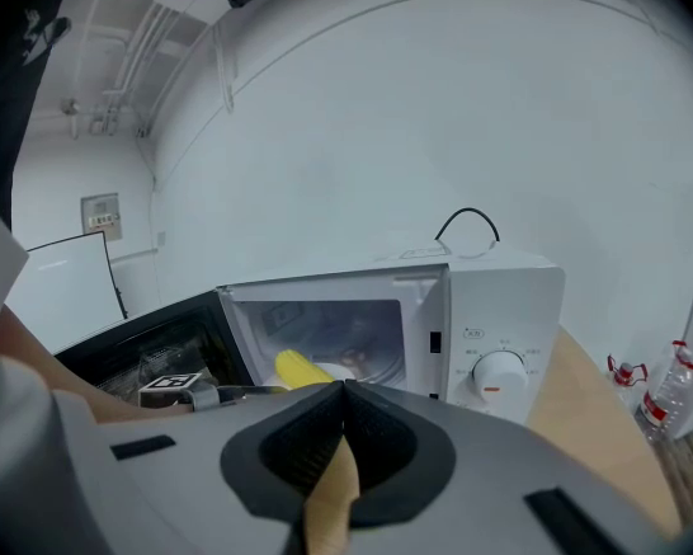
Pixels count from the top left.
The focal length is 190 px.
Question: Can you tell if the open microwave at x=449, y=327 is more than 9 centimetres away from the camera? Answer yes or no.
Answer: yes

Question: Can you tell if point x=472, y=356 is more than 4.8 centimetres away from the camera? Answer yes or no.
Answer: yes

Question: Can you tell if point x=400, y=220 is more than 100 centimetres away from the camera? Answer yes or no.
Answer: no

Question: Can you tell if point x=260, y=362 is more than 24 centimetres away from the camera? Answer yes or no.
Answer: yes

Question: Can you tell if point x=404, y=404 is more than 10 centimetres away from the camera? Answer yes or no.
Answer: no

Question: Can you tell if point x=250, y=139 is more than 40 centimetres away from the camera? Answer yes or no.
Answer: yes

